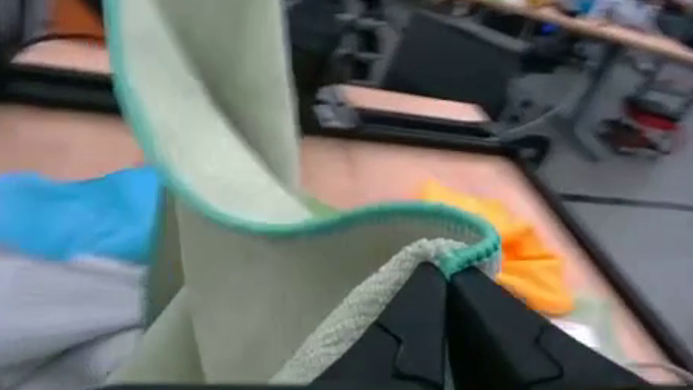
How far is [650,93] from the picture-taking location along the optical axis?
11.359 ft

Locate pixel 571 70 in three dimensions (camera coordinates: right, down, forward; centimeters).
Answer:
(175.0, -97.1, 372.2)

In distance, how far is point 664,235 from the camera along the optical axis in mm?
2582

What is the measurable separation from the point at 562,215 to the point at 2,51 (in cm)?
73.1

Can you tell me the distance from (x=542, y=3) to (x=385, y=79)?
104.9cm

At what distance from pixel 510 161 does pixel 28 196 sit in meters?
0.67

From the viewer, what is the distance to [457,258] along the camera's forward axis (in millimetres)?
94

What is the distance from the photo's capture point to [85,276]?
0.39 meters

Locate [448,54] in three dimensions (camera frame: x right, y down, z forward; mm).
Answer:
(445, -609, 2135)

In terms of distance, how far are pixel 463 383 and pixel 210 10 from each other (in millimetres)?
133

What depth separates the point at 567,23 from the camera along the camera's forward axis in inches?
96.77

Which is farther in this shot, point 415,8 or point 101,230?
point 415,8

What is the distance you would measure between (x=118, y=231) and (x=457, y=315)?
41.5cm

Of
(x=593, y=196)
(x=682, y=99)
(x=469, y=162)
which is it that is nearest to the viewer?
(x=469, y=162)

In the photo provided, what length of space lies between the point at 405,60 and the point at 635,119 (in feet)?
6.72

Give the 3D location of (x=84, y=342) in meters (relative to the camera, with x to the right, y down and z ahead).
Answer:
(-0.171, 0.097, 0.343)

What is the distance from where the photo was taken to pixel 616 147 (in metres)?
3.32

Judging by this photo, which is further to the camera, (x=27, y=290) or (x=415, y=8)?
(x=415, y=8)

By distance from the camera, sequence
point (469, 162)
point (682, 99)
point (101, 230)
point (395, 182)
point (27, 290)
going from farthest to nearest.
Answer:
point (682, 99)
point (469, 162)
point (395, 182)
point (101, 230)
point (27, 290)

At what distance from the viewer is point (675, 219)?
2759 mm

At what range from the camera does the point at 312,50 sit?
63.5 cm

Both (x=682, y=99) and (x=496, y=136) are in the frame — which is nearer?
(x=496, y=136)

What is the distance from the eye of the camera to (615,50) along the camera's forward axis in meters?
3.09
